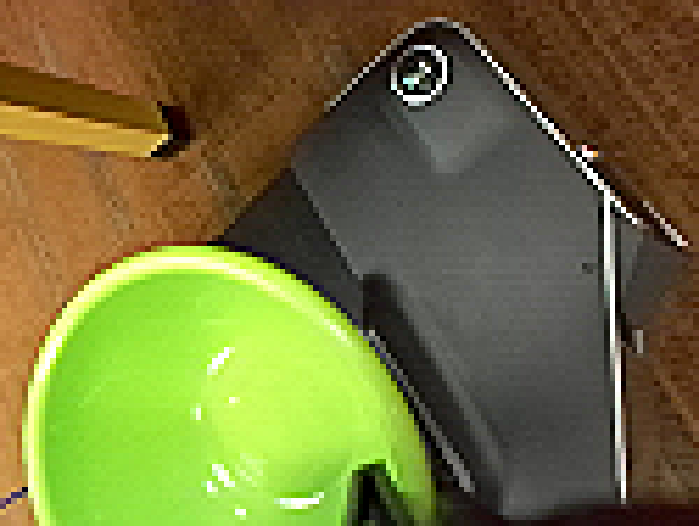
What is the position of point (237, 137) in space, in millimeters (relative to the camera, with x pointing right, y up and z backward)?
(-205, 231, -916)

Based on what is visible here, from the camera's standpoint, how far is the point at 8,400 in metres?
1.396

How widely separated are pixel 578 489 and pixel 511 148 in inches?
11.01

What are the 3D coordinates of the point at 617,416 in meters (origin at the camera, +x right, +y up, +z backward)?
(0.201, -0.116, -0.393)

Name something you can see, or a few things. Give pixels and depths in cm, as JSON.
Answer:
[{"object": "bright green bowl", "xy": [220, 400], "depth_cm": 16.1}]

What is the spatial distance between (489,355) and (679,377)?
1.137ft

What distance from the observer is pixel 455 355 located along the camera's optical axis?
45.8 cm

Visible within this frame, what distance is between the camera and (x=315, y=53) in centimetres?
83.2

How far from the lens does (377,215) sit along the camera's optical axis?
504 mm

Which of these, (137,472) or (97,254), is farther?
(97,254)

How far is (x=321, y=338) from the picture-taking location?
141 millimetres

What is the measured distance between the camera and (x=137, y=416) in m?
0.151

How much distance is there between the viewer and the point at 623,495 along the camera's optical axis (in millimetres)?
393

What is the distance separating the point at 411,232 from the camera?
485 millimetres

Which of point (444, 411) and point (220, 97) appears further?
point (220, 97)

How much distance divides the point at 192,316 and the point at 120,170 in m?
1.063

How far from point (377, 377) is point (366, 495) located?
0.094 ft
